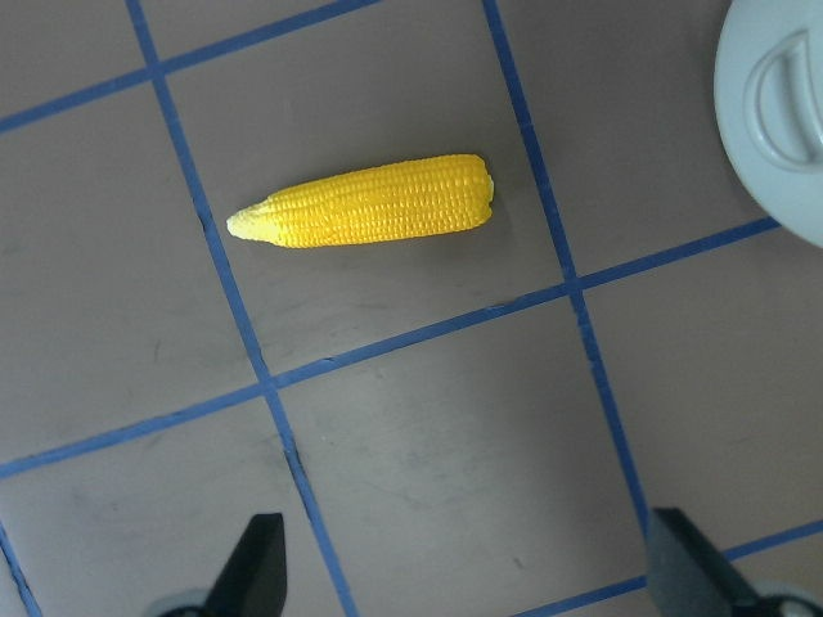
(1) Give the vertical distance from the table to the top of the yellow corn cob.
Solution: Its top is 0.045 metres up.
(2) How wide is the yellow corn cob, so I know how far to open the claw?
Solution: My estimate is 0.045 metres.
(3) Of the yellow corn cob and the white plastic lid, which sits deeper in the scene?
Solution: The yellow corn cob is deeper.
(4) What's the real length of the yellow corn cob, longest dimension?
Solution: Around 0.180 metres, longest side.
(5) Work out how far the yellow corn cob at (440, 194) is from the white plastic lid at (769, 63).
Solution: Best guess: 0.193 metres.
